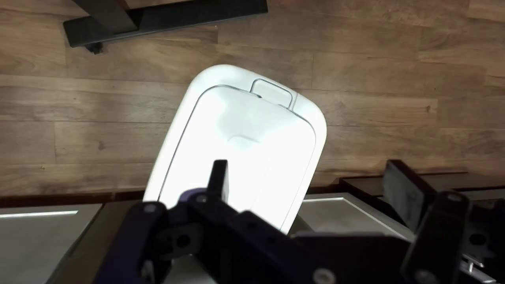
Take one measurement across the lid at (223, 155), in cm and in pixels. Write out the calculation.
True size ≈ 26.6 cm
Edges: (181, 139), (299, 185)
Size in the image = √((299 - 181)² + (185 - 139)²) = 127 px
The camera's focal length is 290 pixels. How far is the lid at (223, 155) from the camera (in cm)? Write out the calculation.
Depth = focal length · true size / size in the image = 290 · 26.6 / 127 = 60.7 cm
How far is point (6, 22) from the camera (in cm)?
93.1
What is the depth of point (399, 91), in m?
1.302
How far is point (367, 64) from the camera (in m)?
1.245
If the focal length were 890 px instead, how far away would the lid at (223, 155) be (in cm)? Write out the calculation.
Depth = focal length · true size / size in the image = 890 · 26.6 / 127 = 186.4 cm
